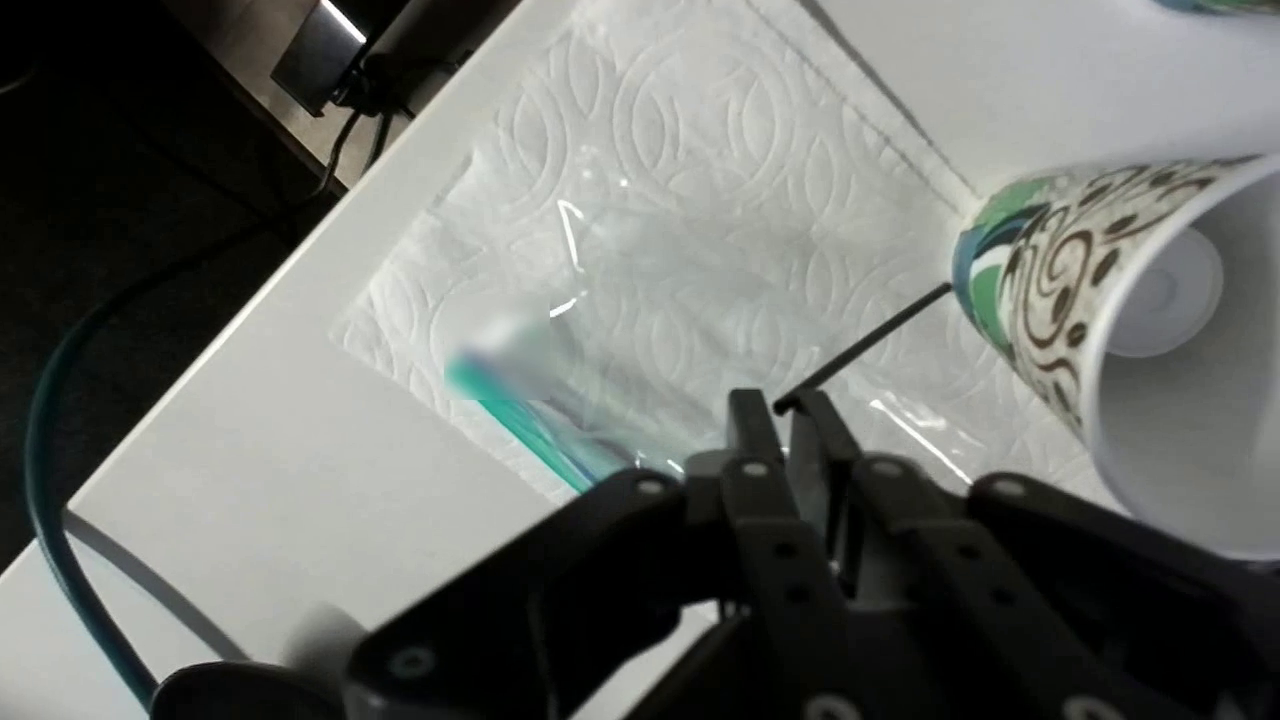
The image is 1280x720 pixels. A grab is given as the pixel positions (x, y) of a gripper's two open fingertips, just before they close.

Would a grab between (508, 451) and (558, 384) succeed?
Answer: Yes

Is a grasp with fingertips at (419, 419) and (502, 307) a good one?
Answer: No

